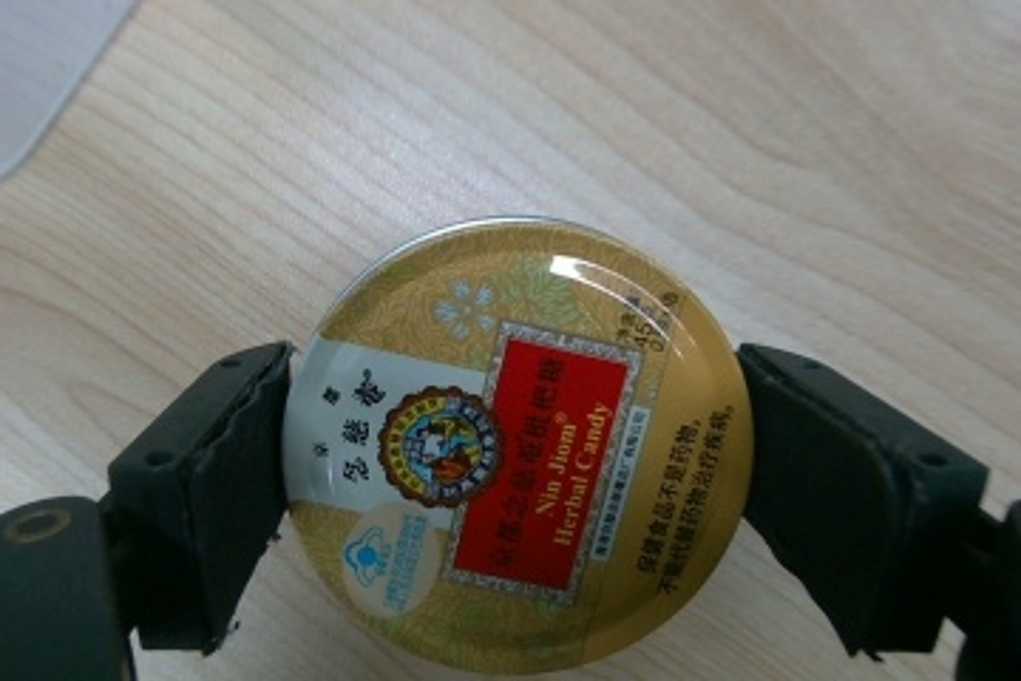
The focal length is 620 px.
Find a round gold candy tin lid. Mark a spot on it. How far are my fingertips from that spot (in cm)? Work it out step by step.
Where the fingertips would meet: at (506, 387), depth ≈ 11.2 cm
Round gold candy tin lid: at (520, 415), depth ≈ 8.4 cm
Forward = object depth − fingertip depth = 8.4 − 11.2 = -2.8 cm
Right of the fingertips ≈ 0.0 cm
Down from the fingertips ≈ 0.2 cm
Distance = √(forward² + right² + down²) = √((-2.8)² + 0.0² + 0.2²) = 2.8 cm
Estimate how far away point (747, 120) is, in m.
0.132
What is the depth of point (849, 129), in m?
0.133
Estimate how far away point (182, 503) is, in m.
0.065
